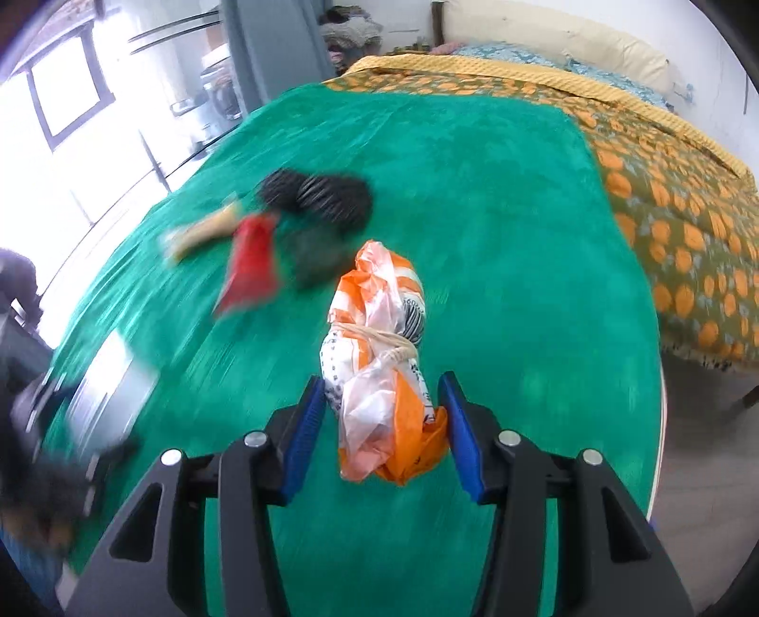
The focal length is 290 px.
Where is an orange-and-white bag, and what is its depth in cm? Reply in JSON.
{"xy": [393, 435], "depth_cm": 8.7}
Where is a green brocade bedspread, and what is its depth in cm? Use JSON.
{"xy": [488, 193], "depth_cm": 24.7}
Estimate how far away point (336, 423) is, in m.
0.142
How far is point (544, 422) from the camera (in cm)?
12.5
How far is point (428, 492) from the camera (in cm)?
11.5
